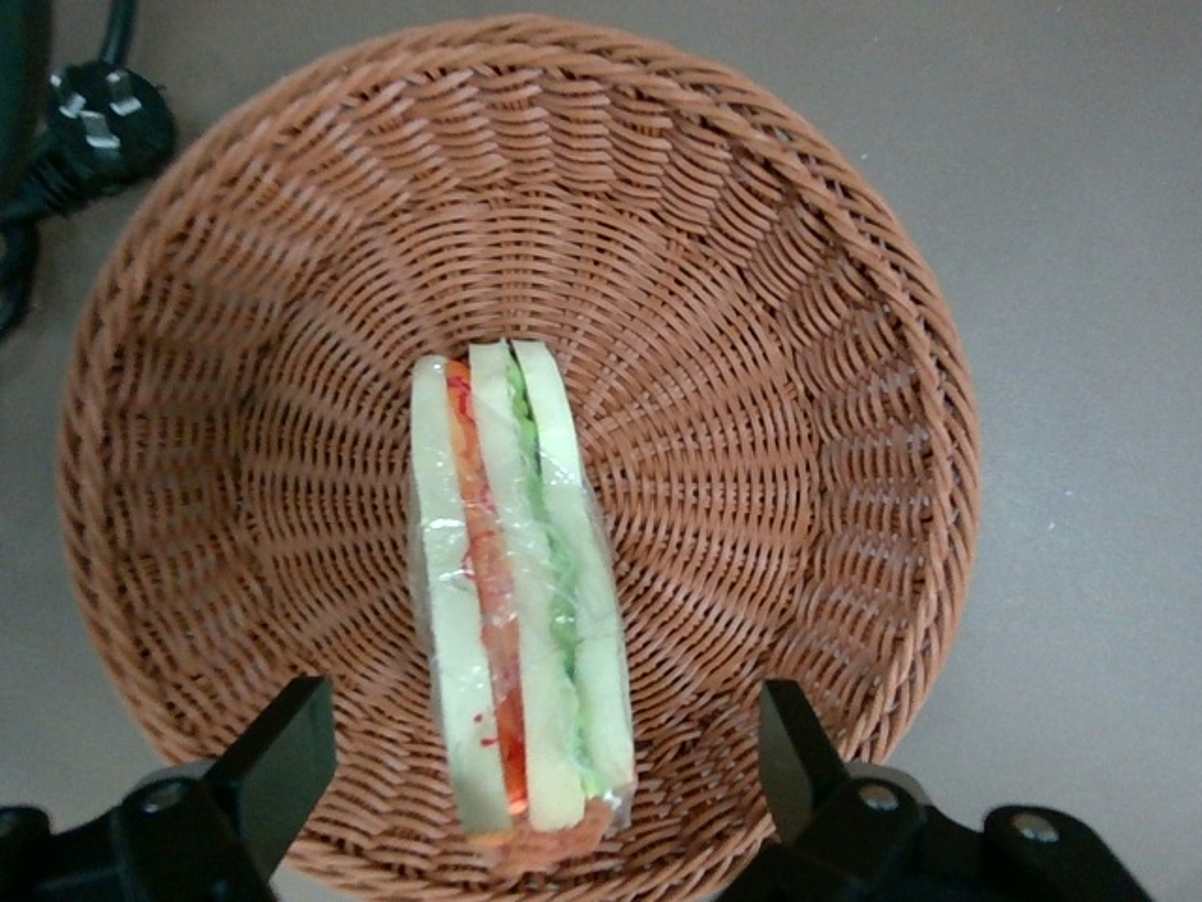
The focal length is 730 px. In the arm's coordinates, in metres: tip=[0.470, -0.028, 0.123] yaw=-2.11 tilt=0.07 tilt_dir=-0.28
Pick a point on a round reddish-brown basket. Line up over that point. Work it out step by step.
Round reddish-brown basket: at (789, 376)
Spot straight below the gripper: (557, 668)
Gap right in the image ≈ 0.079 m
Gap up in the image ≈ 0.072 m
Image right, in the arm's axes = (cos(yaw), sin(yaw)) = (cos(-2.11), sin(-2.11)) = (-0.513, -0.858)
Image up, in the arm's axes = (-sin(yaw), cos(yaw)) = (0.858, -0.513)
Move = gap right × image right + gap up × image up = 0.079 × (-0.513, -0.858) + 0.072 × (0.858, -0.513) = (0.021, -0.105) m
Goal = tip + move = (0.470, -0.028) + (0.021, -0.105) = (0.491, -0.133) m
Length of the move = √(0.021² + (-0.105)²) = 0.107 m
Lined up before moving (within 0.02 m)? 0.107 ≥ 0.02, so no
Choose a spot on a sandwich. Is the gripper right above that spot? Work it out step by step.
Sandwich: at (517, 602)
Spot straight below the gripper: (557, 668)
Gap right in the image ≈ -0.010 m
Gap up in the image ≈ 0.014 m
Image right, in the arm's axes = (cos(yaw), sin(yaw)) = (cos(-2.11), sin(-2.11)) = (-0.513, -0.858)
Image up, in the arm's axes = (-sin(yaw), cos(yaw)) = (0.858, -0.513)
Move = gap right × image right + gap up × image up = -0.010 × (-0.513, -0.858) + 0.014 × (0.858, -0.513) = (0.017, 0.001) m
Goal = tip + move = (0.470, -0.028) + (0.017, 0.001) = (0.487, -0.027) m
Length of the move = √(0.017² + 0.001²) = 0.017 m
Lined up (within 0.02 m)? 0.017 < 0.02, so yes
